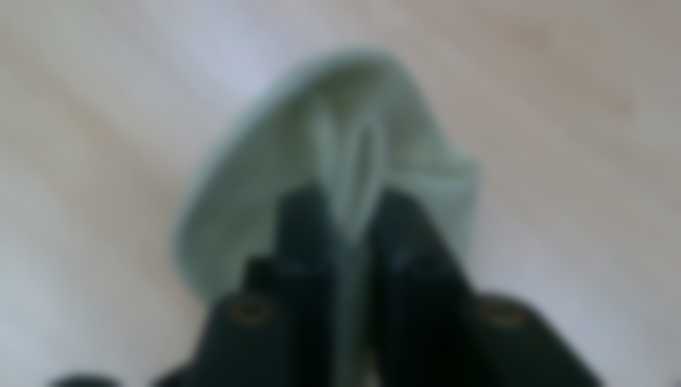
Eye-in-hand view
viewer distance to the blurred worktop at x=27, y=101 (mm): 168
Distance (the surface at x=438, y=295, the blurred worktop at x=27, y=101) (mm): 157
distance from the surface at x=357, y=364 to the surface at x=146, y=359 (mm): 89
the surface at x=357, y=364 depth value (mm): 90
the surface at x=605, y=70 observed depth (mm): 211
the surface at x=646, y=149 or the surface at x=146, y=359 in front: surface at x=146, y=359
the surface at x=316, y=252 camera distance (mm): 80
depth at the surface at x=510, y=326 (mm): 71
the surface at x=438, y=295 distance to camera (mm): 77
